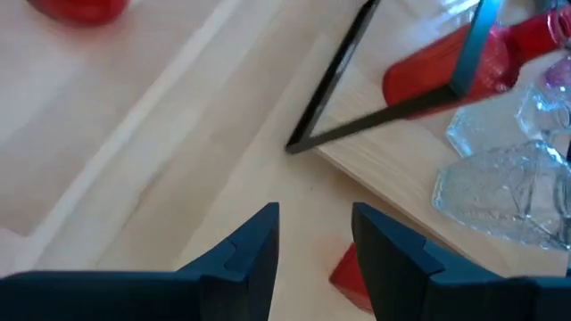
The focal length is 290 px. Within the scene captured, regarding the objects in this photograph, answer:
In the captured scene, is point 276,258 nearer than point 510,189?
Yes

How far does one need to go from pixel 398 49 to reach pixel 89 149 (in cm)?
29.0

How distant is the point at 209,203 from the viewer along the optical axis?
24.6 centimetres

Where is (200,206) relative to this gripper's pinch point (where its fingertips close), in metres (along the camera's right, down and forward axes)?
(-0.084, 0.017, 0.134)

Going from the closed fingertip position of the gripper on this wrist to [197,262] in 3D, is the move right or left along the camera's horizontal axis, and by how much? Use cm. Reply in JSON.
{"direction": "left", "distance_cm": 3.0}

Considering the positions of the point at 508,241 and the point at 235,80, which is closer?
the point at 235,80

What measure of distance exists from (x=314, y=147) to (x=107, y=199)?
0.163m

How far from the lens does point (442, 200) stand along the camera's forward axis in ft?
0.918

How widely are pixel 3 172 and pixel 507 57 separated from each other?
13.63 inches

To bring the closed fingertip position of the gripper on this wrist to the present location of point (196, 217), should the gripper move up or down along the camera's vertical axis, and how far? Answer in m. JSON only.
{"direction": "down", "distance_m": 0.026}

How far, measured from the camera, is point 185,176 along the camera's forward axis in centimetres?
24.0

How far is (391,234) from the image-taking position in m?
0.078

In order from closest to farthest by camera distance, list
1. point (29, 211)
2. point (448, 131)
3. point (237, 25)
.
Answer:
point (29, 211) < point (237, 25) < point (448, 131)

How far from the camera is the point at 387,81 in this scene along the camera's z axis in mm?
270

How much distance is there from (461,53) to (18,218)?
10.98 inches

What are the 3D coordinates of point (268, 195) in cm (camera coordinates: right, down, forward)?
(-1.8, 3.0, 26.8)

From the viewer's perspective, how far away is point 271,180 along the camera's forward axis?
0.271 meters

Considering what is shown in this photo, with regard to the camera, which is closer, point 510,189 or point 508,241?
point 510,189

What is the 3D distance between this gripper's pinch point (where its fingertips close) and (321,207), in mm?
183

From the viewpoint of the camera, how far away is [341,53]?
0.301 m

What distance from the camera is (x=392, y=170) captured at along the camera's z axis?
27.1 centimetres

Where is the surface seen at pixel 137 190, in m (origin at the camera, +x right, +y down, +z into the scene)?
(-0.118, 0.021, 0.225)

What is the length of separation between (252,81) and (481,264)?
0.310 m

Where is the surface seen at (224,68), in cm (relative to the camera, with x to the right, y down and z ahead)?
(-5.8, -8.7, 26.3)

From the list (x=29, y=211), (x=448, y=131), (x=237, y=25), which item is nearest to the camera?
(x=29, y=211)

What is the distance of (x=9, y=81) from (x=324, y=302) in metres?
0.311

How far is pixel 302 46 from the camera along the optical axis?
0.298m
